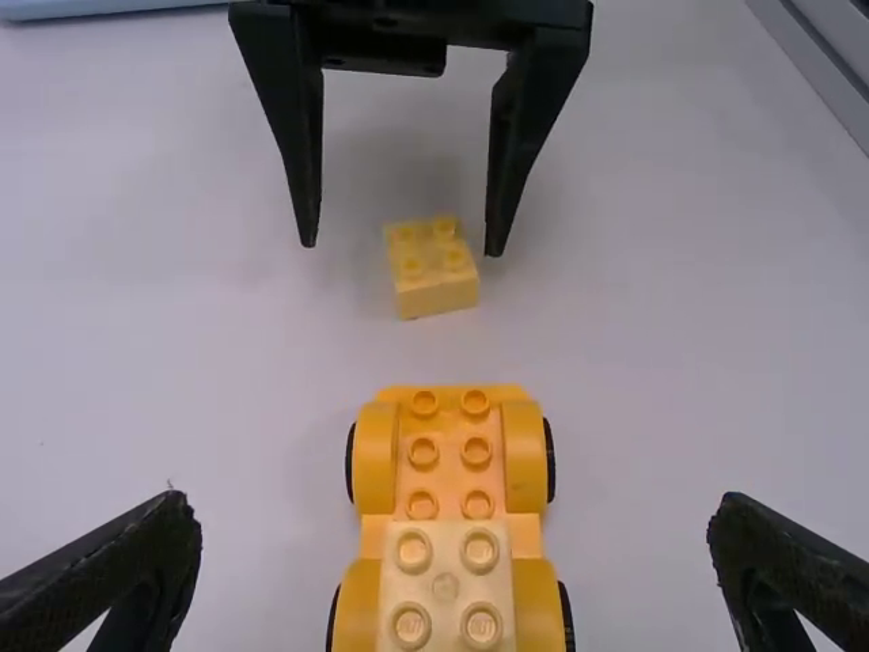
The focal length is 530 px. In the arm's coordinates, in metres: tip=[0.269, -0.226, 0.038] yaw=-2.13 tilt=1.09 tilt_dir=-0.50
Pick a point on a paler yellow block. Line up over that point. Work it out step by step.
Paler yellow block: pixel (446, 586)
Where the gripper would land: (466, 569)
Gap right in the image ≈ -0.005 m
Gap up in the image ≈ -0.004 m
Image right, in the arm's axes = (cos(yaw), sin(yaw)) = (cos(-2.13), sin(-2.13)) = (-0.531, -0.848)
Image up, in the arm's axes = (-sin(yaw), cos(yaw)) = (0.848, -0.531)
Move = gap right × image right + gap up × image up = -0.005 × (-0.531, -0.848) + (-0.004) × (0.848, -0.531) = (-0.001, 0.006) m
Target = tip + move = (0.269, -0.226) + (-0.001, 0.006) = (0.268, -0.220) m
Length of the move = √((-0.001)² + 0.006²) = 0.006 m
Lined up already (within 0.02 m)? 0.006 < 0.02, so yes
